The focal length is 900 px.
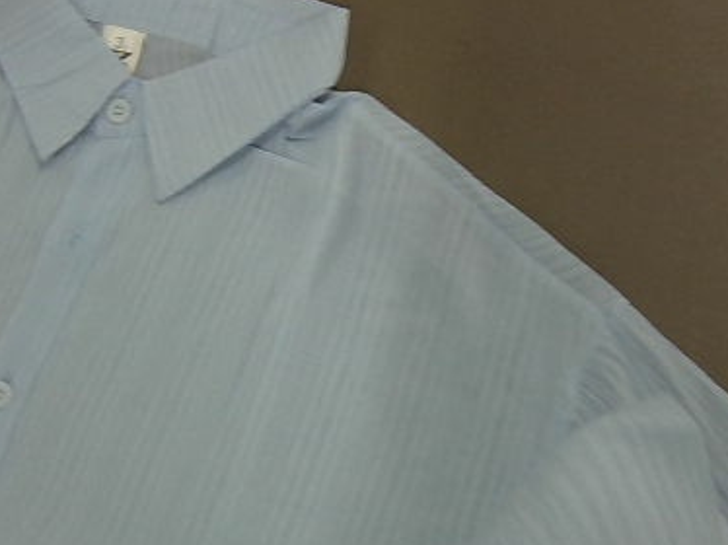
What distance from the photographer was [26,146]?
446mm

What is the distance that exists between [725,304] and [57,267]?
293 millimetres

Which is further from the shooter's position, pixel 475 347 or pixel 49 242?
pixel 49 242

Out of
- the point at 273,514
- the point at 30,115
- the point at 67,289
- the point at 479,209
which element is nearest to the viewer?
the point at 273,514

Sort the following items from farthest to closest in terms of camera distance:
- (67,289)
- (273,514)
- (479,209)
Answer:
(67,289), (479,209), (273,514)

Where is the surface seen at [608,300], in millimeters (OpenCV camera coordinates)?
(98, 11, 368)

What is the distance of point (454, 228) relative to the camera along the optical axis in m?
0.390

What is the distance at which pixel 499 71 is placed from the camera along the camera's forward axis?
1.345ft

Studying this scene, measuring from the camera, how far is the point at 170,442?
38.3cm

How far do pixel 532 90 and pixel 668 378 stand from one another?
139 mm

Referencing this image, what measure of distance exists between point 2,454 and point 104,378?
57mm

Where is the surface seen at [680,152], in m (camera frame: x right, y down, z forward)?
(0.130, -0.049, 0.383)

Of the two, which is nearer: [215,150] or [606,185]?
[606,185]

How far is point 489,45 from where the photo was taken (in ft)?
1.362

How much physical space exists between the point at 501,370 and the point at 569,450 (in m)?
0.096

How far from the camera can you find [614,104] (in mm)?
395

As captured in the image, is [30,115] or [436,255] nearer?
[436,255]

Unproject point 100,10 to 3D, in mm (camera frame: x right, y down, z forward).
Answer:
(-136, -135, 460)

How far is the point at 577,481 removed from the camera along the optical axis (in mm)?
261

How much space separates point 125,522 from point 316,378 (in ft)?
0.334

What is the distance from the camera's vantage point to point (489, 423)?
36.0 cm

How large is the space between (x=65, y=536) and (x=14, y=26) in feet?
0.858

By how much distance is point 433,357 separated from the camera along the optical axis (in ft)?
1.227
